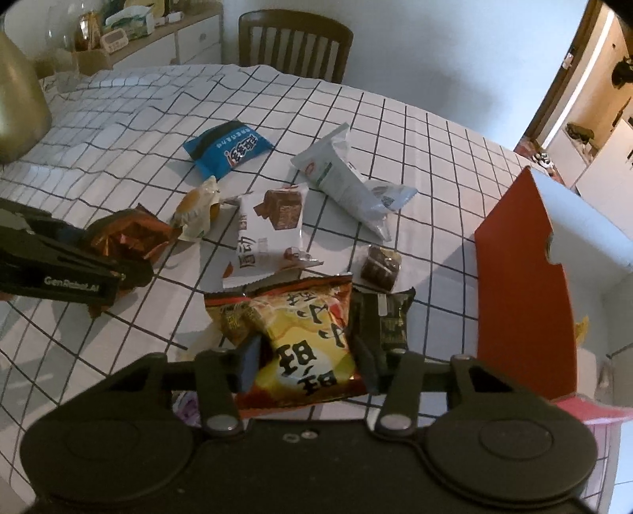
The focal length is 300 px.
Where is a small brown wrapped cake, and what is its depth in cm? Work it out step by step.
Pixel: (382, 266)
Edges: (363, 262), (399, 273)
Apparent size = sqrt((399 - 363)^2 + (273 - 262)^2) = 38 px
Real size: about 3.1 cm
Depth = focal length * real size / apparent size = 300 * 3.1 / 38 = 24.5 cm
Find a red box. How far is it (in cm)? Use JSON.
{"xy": [526, 284], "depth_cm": 18.7}
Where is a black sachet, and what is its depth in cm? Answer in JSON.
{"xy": [390, 320], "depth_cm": 20.8}
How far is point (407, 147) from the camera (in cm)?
37.3
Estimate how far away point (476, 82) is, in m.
0.824
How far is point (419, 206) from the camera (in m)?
0.313
